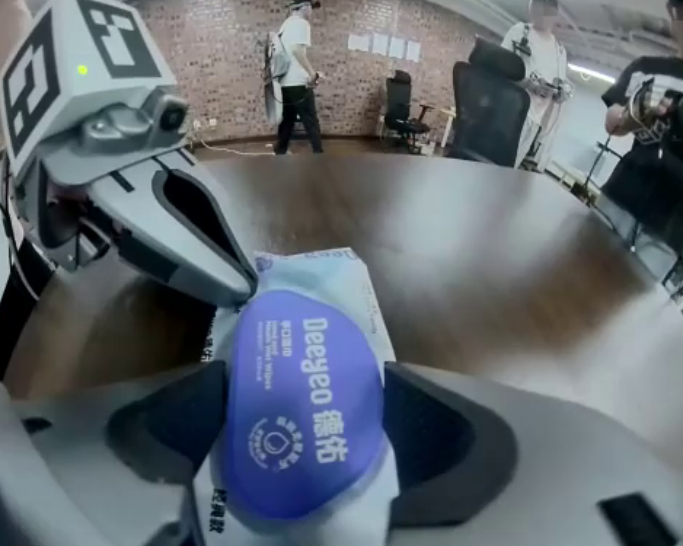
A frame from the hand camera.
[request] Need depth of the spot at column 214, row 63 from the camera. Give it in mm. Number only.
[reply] 1780
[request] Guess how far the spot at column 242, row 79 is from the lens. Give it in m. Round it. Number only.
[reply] 2.07
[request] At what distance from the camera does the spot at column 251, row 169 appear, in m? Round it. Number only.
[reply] 0.33
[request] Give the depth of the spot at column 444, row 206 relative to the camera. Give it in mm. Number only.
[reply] 316
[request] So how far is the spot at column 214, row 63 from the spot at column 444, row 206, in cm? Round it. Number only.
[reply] 342
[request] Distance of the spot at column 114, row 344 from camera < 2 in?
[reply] No.
